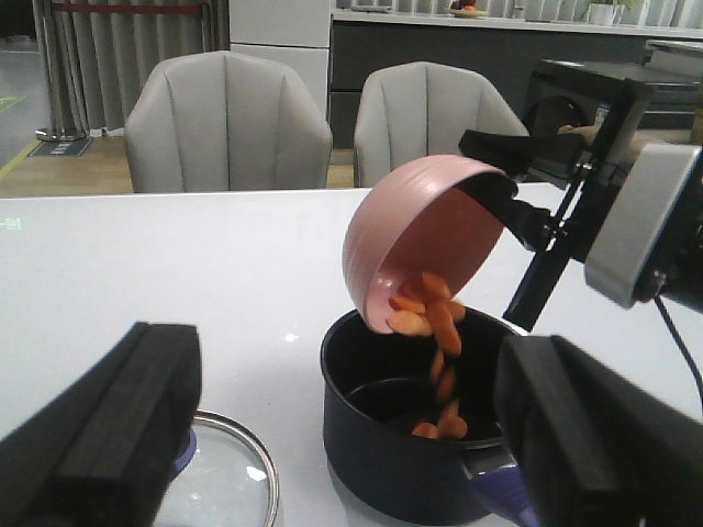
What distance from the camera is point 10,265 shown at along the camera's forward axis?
0.66 m

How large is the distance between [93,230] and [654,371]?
712 millimetres

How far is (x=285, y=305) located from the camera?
61.3 cm

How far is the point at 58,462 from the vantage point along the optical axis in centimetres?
6.6

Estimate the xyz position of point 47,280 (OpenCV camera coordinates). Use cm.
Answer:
(-35.4, 4.8, 63.1)

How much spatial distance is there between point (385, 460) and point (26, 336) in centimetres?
39.3

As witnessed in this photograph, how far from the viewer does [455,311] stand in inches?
14.96

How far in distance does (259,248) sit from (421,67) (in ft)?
2.87

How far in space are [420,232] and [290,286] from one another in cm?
29.6

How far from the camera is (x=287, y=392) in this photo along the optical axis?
18.98 inches

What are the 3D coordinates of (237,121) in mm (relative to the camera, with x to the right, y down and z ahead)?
(-281, -289, 1323)

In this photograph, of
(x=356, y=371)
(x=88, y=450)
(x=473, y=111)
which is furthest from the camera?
(x=473, y=111)

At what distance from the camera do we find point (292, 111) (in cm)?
129.8

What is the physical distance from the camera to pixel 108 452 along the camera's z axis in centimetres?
6.9

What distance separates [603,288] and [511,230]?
0.273 ft

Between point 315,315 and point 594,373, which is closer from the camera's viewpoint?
point 594,373

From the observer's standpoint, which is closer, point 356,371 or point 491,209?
point 491,209

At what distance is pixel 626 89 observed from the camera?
0.30m

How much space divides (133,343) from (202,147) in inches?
50.28

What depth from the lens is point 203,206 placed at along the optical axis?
85.5 cm

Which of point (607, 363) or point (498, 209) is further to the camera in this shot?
point (607, 363)

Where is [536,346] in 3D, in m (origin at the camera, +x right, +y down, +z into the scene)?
(0.034, 0.020, 0.100)

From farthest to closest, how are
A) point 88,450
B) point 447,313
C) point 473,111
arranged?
point 473,111 → point 447,313 → point 88,450
